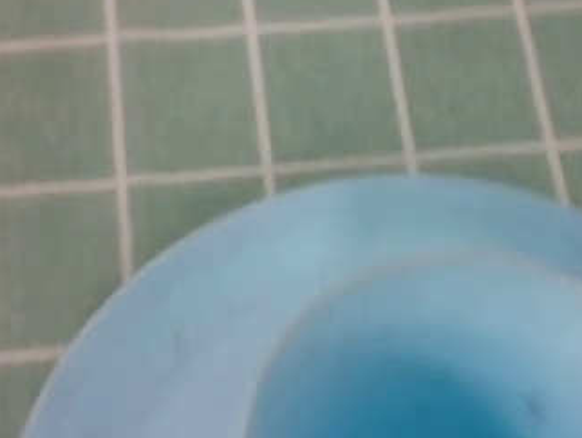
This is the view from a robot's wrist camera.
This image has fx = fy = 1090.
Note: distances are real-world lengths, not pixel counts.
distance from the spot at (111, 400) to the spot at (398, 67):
0.123 meters
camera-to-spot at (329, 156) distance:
0.302 meters
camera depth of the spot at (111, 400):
0.265 meters
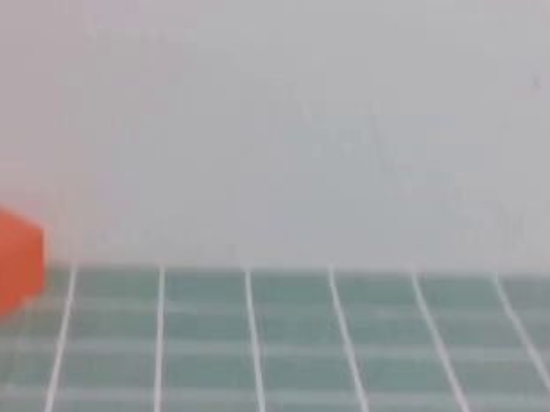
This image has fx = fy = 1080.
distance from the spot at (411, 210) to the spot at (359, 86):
0.084 meters
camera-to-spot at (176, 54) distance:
0.549 meters
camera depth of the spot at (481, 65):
0.572 meters
